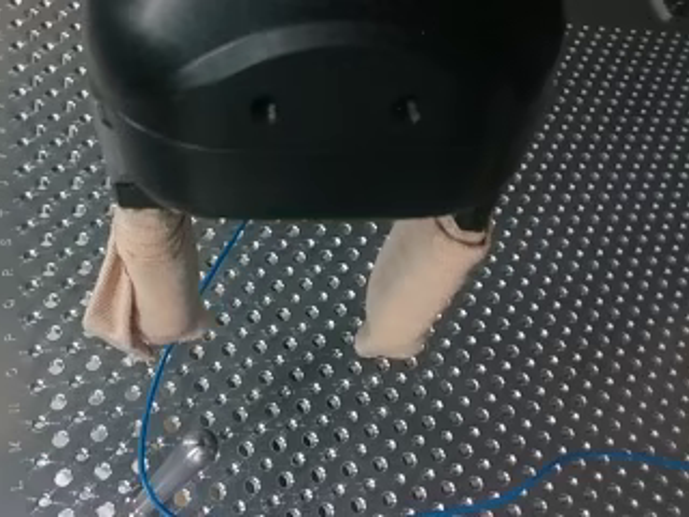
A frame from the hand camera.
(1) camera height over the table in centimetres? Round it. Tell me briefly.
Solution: It's 37cm up.
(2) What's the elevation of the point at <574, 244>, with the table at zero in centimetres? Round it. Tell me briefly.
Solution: Its height is 0cm.
